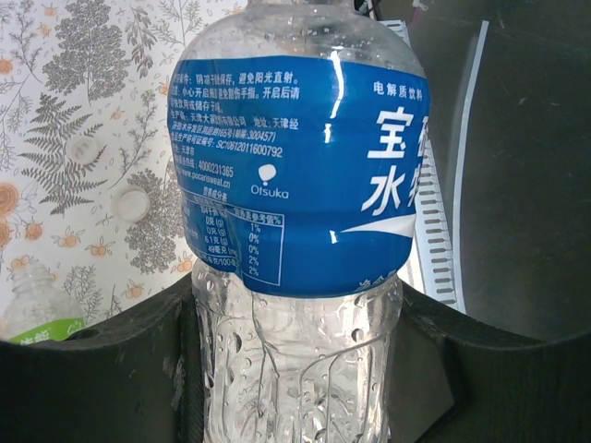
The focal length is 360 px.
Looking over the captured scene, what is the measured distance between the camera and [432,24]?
46.9cm

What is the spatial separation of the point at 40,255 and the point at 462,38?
0.57 meters

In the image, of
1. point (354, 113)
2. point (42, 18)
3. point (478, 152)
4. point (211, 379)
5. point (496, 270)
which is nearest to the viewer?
point (354, 113)

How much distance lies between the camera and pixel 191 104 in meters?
0.07

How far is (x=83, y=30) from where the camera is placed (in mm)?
460

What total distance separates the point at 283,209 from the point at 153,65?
1.512 ft

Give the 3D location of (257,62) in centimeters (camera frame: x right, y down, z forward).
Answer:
(-0.6, -2.8, 6.3)

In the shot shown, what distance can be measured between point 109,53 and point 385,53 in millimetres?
493

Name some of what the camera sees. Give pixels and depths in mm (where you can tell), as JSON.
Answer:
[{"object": "green-labelled bottle", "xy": [42, 318]}, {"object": "blue-labelled bottle", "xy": [295, 175], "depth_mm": 65}]

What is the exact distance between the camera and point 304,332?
7.6cm

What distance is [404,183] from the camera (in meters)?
0.07

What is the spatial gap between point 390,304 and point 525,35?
21.25 inches

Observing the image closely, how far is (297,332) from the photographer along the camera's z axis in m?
0.08

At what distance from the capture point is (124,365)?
0.207 ft

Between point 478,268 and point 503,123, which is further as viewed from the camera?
point 503,123

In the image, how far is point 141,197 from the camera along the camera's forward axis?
0.41 m

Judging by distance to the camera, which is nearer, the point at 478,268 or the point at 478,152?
the point at 478,268

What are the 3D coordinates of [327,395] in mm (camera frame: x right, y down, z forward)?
(8, 39, 82)
